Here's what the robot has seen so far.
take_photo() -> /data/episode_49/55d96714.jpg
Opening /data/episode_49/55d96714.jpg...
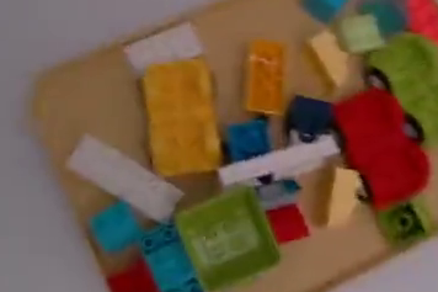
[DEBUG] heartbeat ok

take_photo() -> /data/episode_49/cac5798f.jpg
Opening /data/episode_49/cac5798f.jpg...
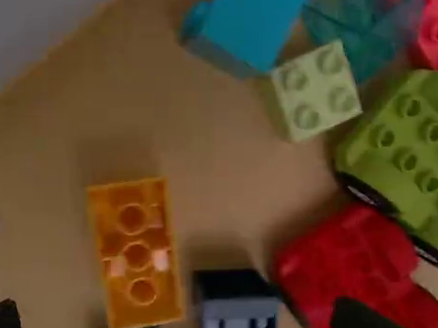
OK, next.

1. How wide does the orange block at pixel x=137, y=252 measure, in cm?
3.1 centimeters
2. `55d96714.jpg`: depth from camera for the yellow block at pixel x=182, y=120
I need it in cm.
39.2 centimeters
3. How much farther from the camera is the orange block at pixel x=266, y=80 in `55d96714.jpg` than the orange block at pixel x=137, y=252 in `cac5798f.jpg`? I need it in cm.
25.6 centimeters
